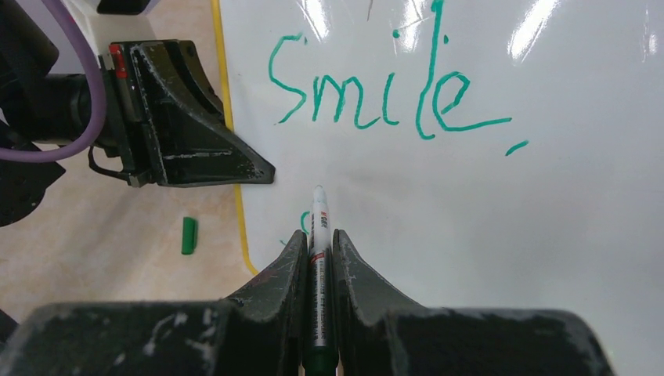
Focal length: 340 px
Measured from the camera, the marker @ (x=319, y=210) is 0.173 metres away.
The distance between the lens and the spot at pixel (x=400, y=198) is 0.233 metres.
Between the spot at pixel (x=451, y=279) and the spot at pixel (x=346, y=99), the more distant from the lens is the spot at pixel (x=451, y=279).
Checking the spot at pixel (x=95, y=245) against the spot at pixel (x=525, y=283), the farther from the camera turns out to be the spot at pixel (x=95, y=245).
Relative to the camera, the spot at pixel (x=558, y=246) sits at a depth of 0.211 metres.
